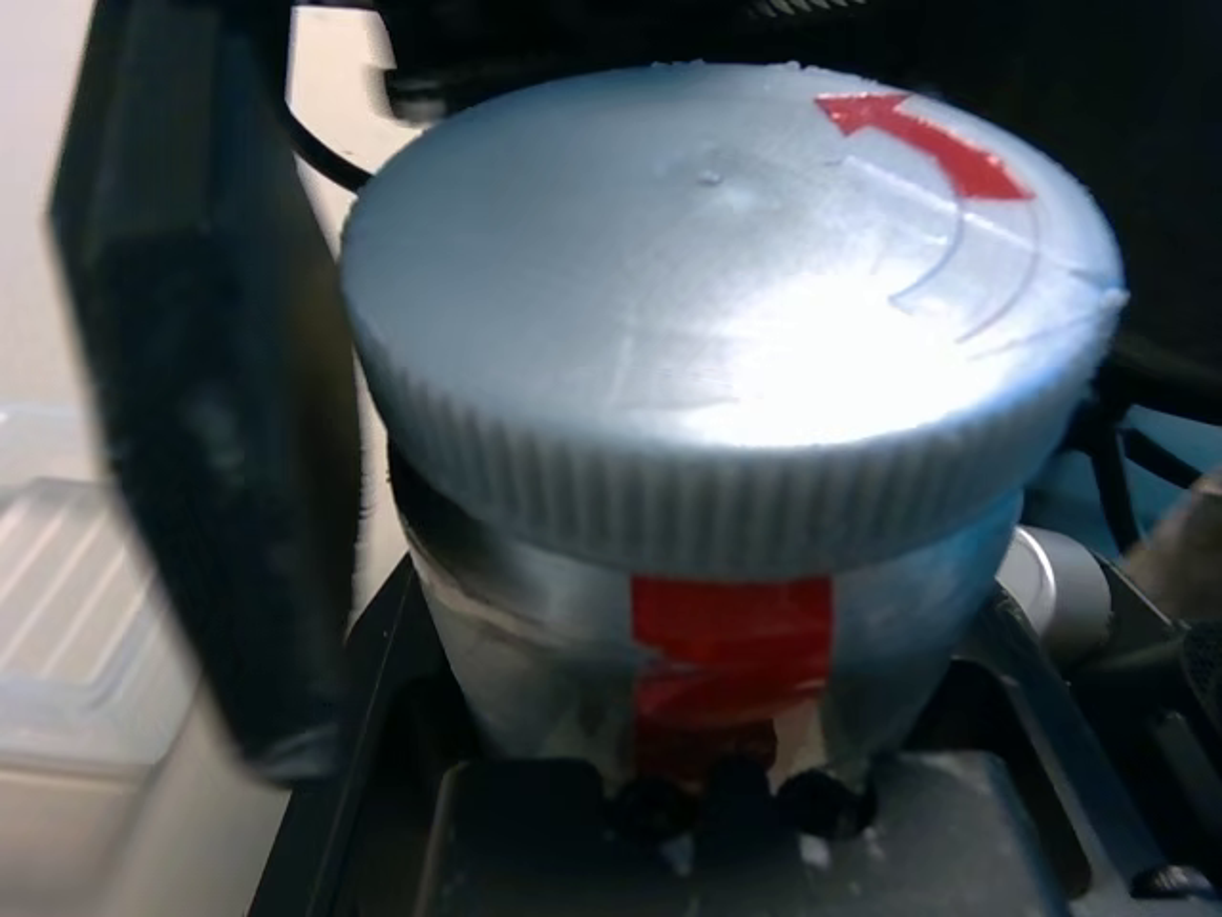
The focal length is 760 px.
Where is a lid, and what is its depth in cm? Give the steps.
Position in the image: (697, 319)
Opposite edges: (354, 321), (1114, 321)
Apparent size = 1114 - 354 = 760 px
Real size ~ 5.9 cm
Depth = focal length * real size / apparent size = 760 * 5.9 / 760 = 5.9 cm
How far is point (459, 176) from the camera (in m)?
0.071
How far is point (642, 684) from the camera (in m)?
0.065
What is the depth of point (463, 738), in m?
0.087
